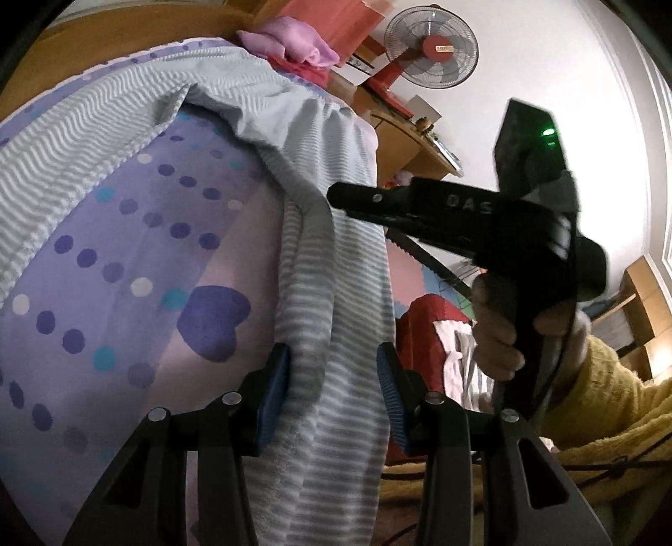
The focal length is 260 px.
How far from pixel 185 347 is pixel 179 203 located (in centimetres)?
8.8

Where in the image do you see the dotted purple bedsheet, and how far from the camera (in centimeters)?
(126, 261), 9.8 centimeters

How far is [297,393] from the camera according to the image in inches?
4.20

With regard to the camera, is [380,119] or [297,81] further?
[380,119]

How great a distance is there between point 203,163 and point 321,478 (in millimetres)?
212

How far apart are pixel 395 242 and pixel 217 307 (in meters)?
1.905

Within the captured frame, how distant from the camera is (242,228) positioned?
6.01 inches

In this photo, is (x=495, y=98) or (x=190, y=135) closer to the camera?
(x=190, y=135)

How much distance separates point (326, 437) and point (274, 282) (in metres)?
0.092

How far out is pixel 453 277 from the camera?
210.9 centimetres

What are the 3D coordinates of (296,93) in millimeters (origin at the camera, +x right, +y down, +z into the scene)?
(-55, -267, 288)

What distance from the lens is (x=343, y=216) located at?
21.0cm

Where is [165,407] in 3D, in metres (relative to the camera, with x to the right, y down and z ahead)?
(-0.072, 0.052, 0.083)

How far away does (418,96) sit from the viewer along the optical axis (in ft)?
3.128

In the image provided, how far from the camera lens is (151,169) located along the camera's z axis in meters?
0.125

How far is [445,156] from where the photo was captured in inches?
41.66

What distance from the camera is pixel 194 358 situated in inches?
3.94

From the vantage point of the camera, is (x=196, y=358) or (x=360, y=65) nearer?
(x=196, y=358)
